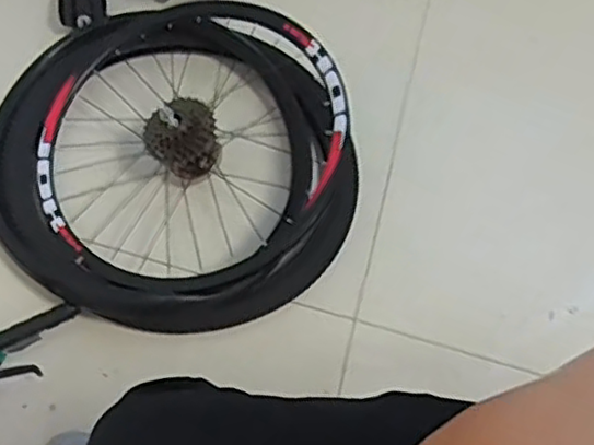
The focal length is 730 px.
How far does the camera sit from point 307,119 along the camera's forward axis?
3.830 ft

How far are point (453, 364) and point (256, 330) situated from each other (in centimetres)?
28.3

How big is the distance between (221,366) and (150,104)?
0.410 metres

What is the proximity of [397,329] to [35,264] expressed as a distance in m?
0.523

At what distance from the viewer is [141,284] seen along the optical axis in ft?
3.200

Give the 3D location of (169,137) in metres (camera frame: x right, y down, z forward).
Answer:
(-0.181, -0.118, 1.018)

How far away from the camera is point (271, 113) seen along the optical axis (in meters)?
1.164

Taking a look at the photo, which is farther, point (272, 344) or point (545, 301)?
point (545, 301)

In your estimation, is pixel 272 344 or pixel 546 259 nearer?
pixel 272 344

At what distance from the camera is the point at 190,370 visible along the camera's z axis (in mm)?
998

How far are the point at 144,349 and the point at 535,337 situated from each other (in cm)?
56.3

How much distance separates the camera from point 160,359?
0.990 meters

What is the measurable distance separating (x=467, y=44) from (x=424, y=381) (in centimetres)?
56.1

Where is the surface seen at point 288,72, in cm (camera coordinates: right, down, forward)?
(-2.1, -23.1, 118.4)

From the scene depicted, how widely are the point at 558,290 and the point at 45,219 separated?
77.4 cm

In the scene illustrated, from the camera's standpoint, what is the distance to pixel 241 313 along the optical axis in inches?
40.27

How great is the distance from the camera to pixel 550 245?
49.12 inches

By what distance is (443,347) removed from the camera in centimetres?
108.4

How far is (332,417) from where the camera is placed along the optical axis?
1.566ft

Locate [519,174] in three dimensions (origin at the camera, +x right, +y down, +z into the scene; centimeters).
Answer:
(34.8, -7.3, 128.8)
